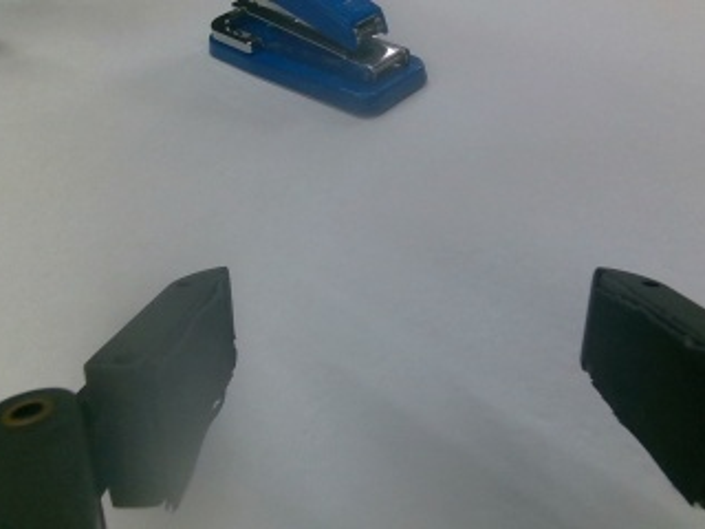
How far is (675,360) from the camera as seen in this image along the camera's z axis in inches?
2.79

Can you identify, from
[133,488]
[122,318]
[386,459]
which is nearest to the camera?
[133,488]

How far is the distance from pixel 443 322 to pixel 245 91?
17.6 centimetres

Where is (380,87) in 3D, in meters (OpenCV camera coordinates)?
(0.013, -0.084, 0.227)

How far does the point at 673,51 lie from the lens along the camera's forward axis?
0.25 meters

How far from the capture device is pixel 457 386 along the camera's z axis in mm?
137

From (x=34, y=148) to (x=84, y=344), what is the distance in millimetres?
134

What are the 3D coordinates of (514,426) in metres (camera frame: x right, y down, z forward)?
(0.044, 0.044, 0.128)

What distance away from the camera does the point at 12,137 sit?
0.24 m

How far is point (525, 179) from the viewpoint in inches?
7.62

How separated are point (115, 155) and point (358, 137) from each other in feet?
0.38

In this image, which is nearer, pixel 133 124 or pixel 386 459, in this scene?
pixel 386 459

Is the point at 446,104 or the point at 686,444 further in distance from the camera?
the point at 446,104

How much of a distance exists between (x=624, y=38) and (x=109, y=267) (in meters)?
0.29

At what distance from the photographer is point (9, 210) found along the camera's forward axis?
207mm

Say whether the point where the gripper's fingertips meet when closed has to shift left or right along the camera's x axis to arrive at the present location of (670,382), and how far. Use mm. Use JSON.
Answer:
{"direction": "right", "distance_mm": 37}

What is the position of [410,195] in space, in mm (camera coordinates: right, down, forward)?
(24, -28, 192)

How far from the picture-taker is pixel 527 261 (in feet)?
0.54

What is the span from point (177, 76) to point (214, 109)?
0.05m

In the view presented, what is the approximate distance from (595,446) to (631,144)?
140 millimetres

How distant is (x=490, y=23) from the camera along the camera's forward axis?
0.29m

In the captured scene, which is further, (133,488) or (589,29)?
(589,29)

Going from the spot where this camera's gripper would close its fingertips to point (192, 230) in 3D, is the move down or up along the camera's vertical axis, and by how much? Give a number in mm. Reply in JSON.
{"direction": "up", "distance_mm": 20}

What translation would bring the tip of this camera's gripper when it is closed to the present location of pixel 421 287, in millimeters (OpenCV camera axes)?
(12, 1, 50)

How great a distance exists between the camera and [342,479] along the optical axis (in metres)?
0.12

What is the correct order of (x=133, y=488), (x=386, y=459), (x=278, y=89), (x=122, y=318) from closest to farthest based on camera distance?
(x=133, y=488) < (x=386, y=459) < (x=122, y=318) < (x=278, y=89)

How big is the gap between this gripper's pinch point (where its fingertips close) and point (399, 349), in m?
0.04
